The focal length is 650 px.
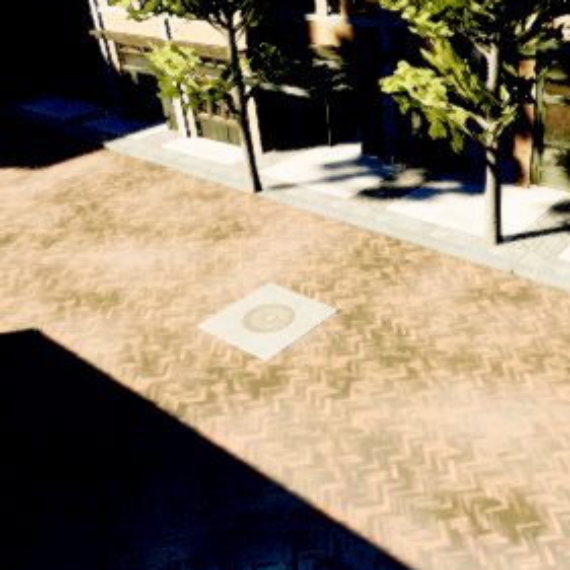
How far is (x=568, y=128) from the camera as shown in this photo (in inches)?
631

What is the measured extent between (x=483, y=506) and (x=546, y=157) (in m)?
11.3

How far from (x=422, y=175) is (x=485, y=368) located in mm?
9053

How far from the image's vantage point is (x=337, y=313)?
1347 cm

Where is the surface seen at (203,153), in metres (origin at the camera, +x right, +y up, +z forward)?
(-2.60, 4.50, 22.63)

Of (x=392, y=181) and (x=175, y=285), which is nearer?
(x=175, y=285)

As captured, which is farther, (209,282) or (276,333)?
(209,282)

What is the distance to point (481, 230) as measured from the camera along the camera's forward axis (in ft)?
51.1

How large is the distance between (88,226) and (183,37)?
7.68 m

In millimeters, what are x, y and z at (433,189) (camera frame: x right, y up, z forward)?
(4267, 2731, 17998)

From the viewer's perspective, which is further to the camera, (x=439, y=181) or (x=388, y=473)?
(x=439, y=181)

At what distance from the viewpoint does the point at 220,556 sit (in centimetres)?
889

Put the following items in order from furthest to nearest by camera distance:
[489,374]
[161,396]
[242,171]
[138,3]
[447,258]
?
[138,3]
[242,171]
[447,258]
[161,396]
[489,374]

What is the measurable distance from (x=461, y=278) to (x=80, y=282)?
8758 millimetres

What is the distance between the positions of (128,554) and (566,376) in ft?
24.4

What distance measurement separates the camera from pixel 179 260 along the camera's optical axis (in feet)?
53.6

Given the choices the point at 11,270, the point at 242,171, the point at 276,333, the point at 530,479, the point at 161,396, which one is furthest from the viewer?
the point at 242,171

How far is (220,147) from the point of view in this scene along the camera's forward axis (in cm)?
2303

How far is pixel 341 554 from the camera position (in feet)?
28.2

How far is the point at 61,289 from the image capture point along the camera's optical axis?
1580cm

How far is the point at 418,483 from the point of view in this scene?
368 inches

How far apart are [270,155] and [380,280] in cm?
894

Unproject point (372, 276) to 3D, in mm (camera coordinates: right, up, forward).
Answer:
(2031, 196, 14559)
